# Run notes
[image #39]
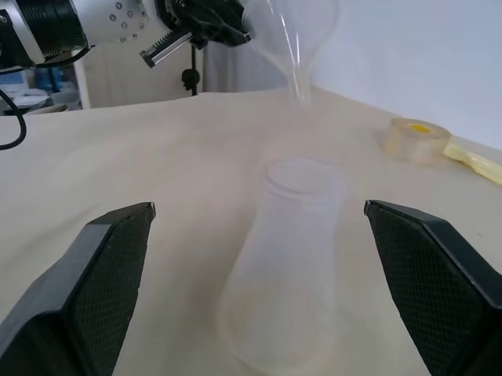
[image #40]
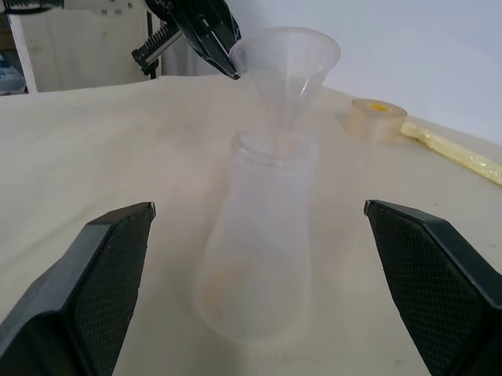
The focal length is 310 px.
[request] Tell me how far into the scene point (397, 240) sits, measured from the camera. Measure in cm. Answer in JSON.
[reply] {"estimate_cm": 8.2}
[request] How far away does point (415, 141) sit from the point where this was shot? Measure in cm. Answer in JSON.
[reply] {"estimate_cm": 51.9}
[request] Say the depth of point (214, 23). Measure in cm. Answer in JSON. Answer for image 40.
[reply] {"estimate_cm": 21.9}
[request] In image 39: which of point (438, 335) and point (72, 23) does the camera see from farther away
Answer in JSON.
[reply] {"estimate": "point (72, 23)"}
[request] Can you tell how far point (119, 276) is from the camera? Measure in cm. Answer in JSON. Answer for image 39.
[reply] {"estimate_cm": 7.3}
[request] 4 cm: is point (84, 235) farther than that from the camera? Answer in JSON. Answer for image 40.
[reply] {"estimate": true}
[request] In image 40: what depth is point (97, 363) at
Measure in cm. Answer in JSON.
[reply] {"estimate_cm": 6.3}
